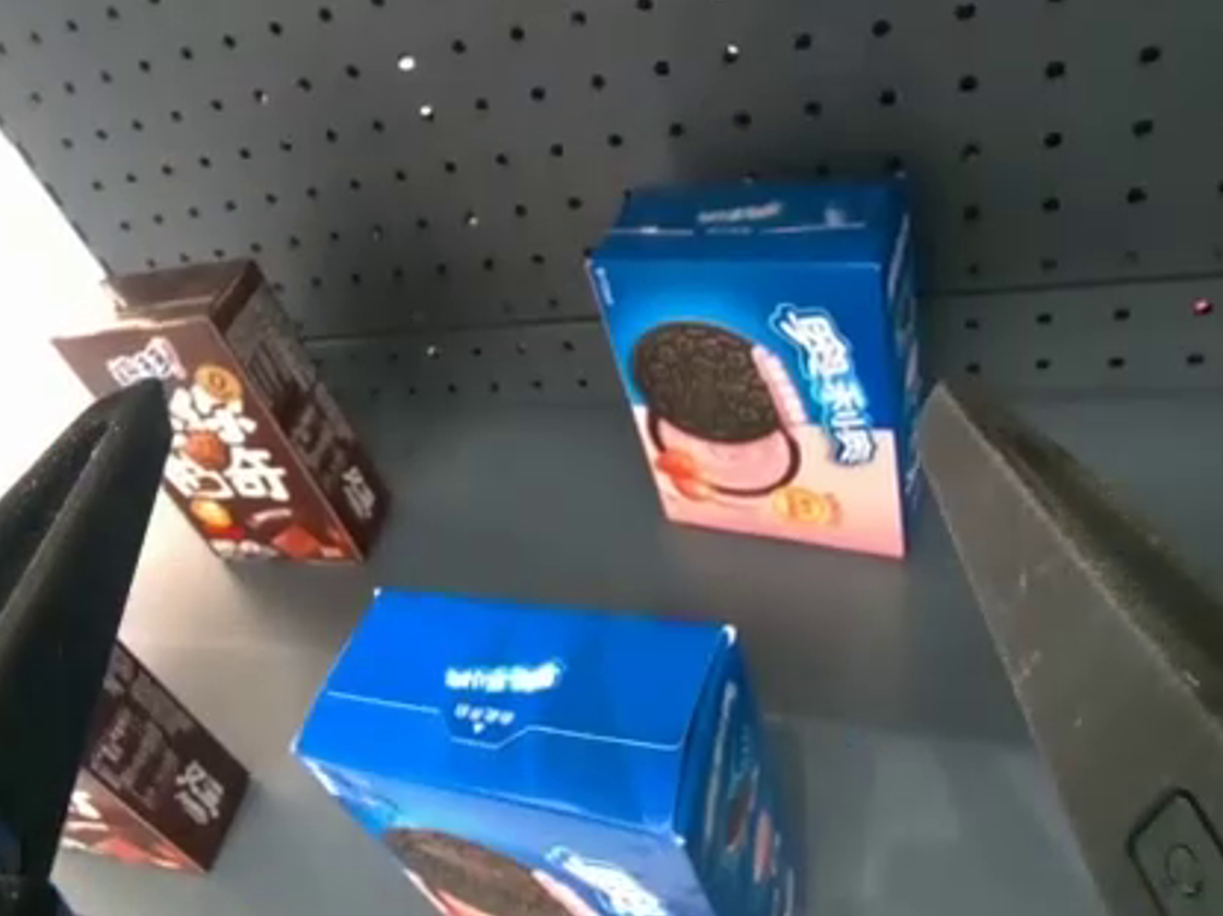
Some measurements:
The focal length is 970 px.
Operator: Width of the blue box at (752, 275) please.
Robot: Roughly 9.8 cm.
